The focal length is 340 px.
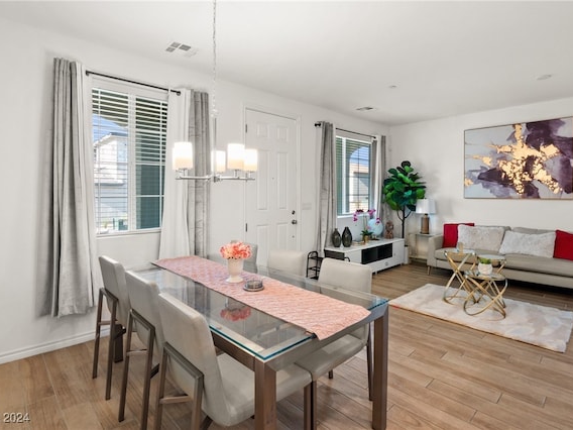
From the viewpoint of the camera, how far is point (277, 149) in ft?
15.4

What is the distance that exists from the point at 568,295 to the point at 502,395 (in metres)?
3.17

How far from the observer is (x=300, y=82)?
4145 millimetres

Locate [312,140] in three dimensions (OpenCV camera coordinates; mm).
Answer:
(399, -1138, 5190)

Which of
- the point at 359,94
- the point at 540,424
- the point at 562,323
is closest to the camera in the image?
the point at 540,424

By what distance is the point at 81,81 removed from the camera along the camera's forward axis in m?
3.01

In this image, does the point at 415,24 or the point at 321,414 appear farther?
the point at 415,24

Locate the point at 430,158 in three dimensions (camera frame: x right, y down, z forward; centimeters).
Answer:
(271, -105, 631)

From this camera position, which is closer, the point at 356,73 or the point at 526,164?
the point at 356,73

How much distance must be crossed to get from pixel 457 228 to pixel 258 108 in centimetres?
378

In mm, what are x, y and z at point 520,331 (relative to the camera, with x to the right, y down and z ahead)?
(2320, 1155, 3302)

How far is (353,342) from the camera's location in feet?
6.96

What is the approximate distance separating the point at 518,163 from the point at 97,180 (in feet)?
19.2

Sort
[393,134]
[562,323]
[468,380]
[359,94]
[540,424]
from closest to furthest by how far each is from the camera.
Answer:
[540,424] → [468,380] → [562,323] → [359,94] → [393,134]

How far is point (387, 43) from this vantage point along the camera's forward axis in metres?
3.07

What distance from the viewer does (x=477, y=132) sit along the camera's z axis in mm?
5658

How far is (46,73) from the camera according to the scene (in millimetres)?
2930

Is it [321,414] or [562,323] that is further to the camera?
[562,323]

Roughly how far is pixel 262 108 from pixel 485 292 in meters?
3.57

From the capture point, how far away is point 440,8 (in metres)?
2.49

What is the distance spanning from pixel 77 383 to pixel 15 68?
251 centimetres

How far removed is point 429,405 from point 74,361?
2.75m

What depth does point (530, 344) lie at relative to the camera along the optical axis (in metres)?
3.05
